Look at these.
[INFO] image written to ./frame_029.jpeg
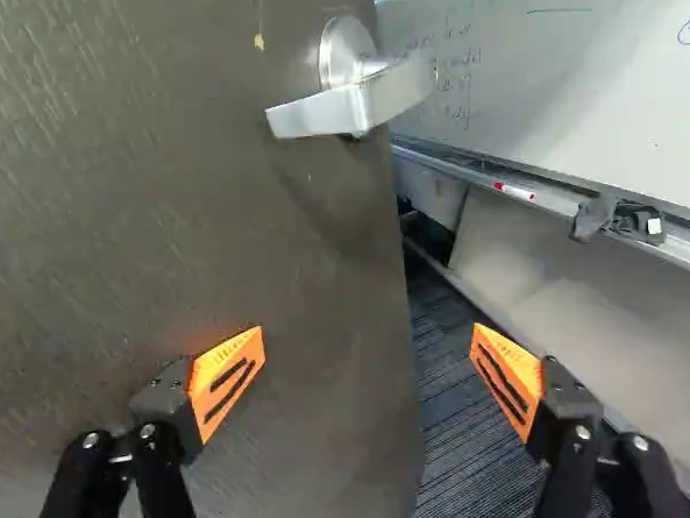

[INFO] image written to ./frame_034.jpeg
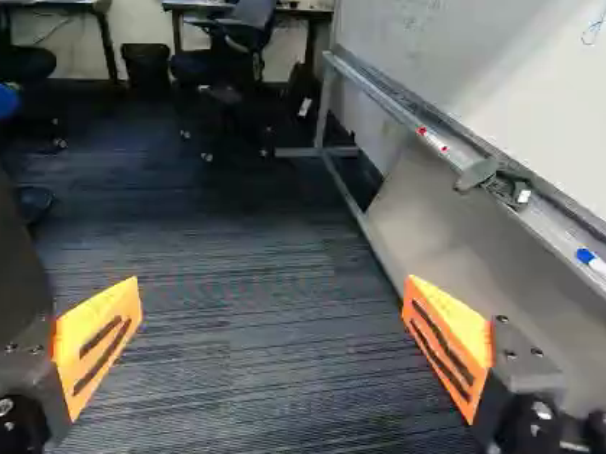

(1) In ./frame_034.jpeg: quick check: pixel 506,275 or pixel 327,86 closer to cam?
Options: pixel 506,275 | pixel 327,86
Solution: pixel 506,275
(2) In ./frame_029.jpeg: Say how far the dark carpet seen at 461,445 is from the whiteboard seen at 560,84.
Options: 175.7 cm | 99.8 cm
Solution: 99.8 cm
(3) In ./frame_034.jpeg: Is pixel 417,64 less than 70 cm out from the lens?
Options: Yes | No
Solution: No
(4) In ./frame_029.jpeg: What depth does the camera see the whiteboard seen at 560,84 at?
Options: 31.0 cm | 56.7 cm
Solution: 56.7 cm
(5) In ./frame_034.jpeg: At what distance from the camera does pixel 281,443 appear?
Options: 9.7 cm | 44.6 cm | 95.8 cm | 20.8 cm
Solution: 95.8 cm
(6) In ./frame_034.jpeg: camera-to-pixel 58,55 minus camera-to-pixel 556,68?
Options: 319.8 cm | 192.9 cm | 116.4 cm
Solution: 192.9 cm
